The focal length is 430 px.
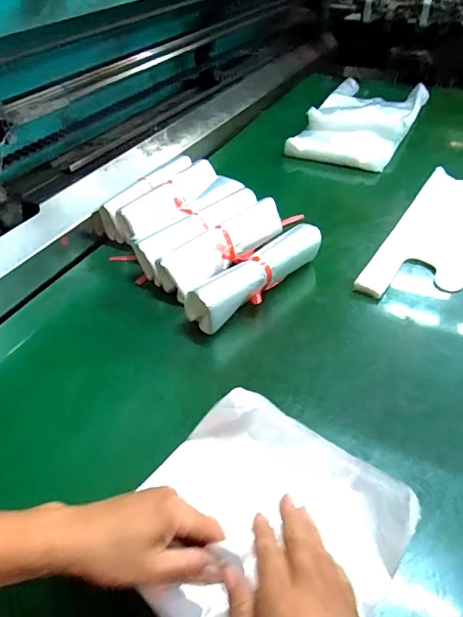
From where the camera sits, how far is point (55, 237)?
595mm

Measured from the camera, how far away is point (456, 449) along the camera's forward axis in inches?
16.09

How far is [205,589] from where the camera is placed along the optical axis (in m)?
0.309

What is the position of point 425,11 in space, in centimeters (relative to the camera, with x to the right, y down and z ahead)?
(42.5, -65.1, 95.3)

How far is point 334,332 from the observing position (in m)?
0.520

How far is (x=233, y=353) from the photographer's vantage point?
0.508 meters

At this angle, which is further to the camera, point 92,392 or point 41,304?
point 41,304

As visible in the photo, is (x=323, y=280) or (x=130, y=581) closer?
(x=130, y=581)

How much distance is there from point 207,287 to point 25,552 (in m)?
0.310

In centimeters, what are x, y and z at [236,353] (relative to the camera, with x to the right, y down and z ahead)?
(0.6, 5.3, 50.7)

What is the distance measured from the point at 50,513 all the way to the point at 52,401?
0.210m

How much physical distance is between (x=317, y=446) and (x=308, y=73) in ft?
3.563

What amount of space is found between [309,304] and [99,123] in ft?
1.347

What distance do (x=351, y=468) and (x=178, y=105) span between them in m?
0.732

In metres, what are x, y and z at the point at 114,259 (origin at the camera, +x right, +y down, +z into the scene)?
(-0.172, -0.073, 0.642)

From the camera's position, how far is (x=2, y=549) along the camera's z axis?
27.6 centimetres

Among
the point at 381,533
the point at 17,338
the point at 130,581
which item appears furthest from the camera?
the point at 17,338

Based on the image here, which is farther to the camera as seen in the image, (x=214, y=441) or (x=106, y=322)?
(x=106, y=322)

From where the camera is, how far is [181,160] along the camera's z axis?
2.410 feet

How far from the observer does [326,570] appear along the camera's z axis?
0.918 feet

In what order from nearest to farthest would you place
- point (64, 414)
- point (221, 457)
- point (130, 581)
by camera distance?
point (130, 581) < point (221, 457) < point (64, 414)

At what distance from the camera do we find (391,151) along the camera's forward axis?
818mm

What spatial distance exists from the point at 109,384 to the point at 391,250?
1.379 ft
